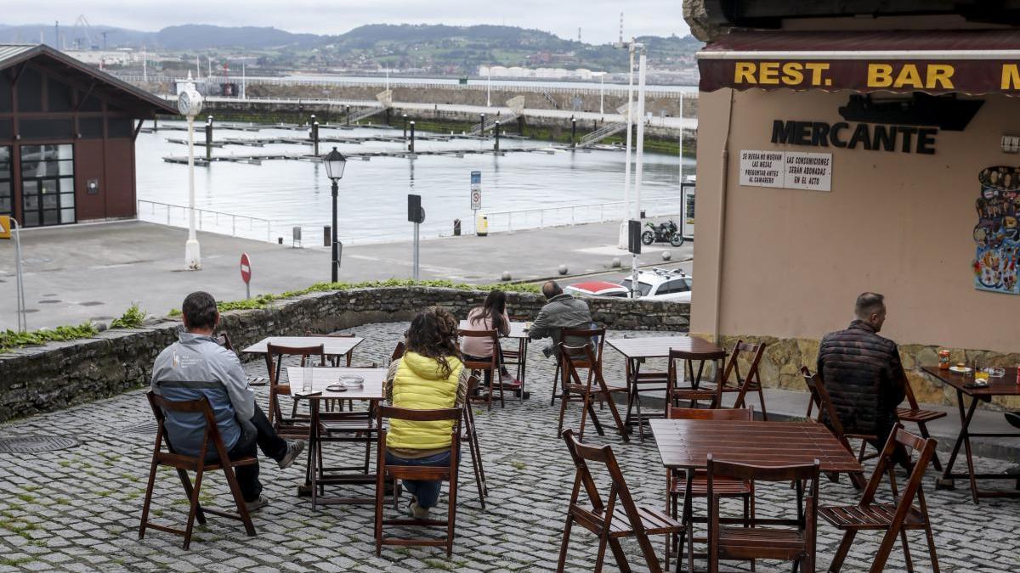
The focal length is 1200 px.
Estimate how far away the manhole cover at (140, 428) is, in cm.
1085.9
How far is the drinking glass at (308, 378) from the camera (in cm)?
861.7
